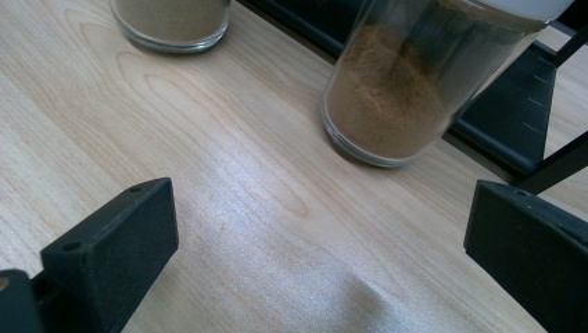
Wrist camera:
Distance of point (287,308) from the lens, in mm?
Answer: Approximately 101 millimeters
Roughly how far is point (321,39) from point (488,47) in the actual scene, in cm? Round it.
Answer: Approximately 11 centimeters
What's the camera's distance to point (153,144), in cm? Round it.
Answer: Approximately 13 centimeters
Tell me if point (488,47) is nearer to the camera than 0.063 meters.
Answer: No
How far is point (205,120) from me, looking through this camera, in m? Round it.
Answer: Approximately 0.14 meters
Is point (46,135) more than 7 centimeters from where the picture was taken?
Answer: Yes
